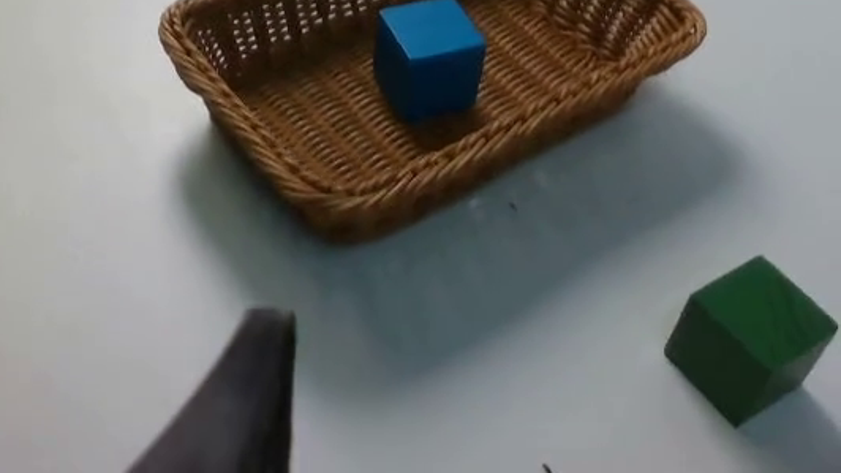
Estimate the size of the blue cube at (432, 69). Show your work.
True size ≈ 7.1 cm
Edge pixels: (417, 2), (443, 114)
Size in pixels = √((443 - 417)² + (114 - 2)²) = 115 px
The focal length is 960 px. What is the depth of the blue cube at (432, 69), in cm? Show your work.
Depth = focal length × true size / size in pixels = 960 × 7.1 / 115 = 59.3 cm
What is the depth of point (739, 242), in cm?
56.0
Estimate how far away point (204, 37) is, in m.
0.588
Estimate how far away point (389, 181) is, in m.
0.480
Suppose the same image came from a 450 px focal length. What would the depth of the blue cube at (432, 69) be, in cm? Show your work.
Depth = focal length × true size / size in pixels = 450 × 7.1 / 115 = 27.8 cm
